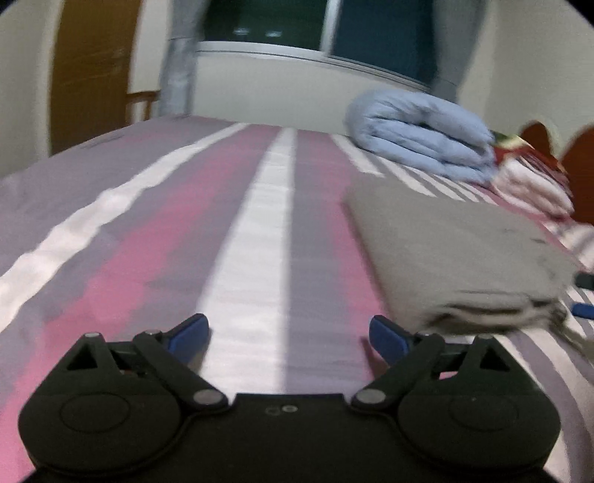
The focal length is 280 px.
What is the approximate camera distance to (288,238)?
0.886 ft

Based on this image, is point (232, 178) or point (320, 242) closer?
point (320, 242)

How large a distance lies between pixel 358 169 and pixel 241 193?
31.7 cm

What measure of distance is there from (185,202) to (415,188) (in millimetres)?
455

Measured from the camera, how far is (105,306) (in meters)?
0.155

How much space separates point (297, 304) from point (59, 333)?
0.166 metres

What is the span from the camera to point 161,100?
4.373 feet

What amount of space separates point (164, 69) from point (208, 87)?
1.014 feet

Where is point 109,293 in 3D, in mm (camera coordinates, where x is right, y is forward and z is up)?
(-131, 166, -29)

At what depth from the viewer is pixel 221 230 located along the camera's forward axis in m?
0.266

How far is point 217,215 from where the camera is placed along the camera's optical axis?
29.5cm

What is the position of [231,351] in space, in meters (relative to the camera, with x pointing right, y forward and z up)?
(-0.033, 0.145, -0.055)

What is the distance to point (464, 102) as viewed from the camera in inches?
56.73

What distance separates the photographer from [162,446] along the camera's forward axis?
4.0 centimetres

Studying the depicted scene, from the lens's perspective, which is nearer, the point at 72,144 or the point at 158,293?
the point at 158,293

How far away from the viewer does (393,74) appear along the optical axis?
4.721ft

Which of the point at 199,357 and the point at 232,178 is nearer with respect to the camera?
the point at 199,357

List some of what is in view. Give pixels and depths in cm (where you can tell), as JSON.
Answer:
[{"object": "pink-white quilt", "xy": [531, 178]}, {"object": "folded light-blue duvet", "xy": [420, 138], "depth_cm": 77.3}, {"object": "striped bedspread", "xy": [167, 230], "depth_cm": 25.1}, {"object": "grey pants", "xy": [457, 253]}]
